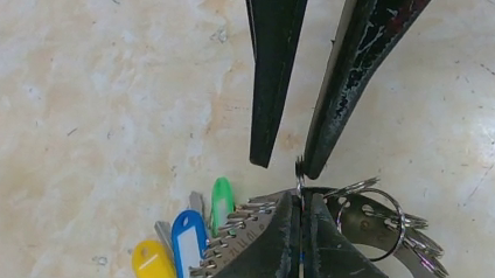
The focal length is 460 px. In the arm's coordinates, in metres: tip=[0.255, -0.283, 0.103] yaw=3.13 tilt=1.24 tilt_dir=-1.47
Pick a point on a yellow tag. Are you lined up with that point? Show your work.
Yellow tag: at (151, 263)
Going straight down, the gripper lands at: (365, 244)
Gap right in the picture ≈ -0.118 m
Gap up in the picture ≈ -0.006 m
Picture right, in the arm's axes = (cos(yaw), sin(yaw)) = (cos(3.13), sin(3.13)) = (-1.000, 0.012)
Picture up, in the arm's axes = (-sin(yaw), cos(yaw)) = (-0.012, -1.000)
Move = gap right · picture right + gap up · picture up = -0.118 · (-1.000, 0.012) + (-0.006) · (-0.012, -1.000) = (0.118, 0.005) m
Target = tip + move = (0.255, -0.283) + (0.118, 0.005) = (0.373, -0.278) m
Length of the move = √(0.118² + 0.005²) = 0.118 m
Lined up (within 0.02 m)? 0.118 ≥ 0.02, so no
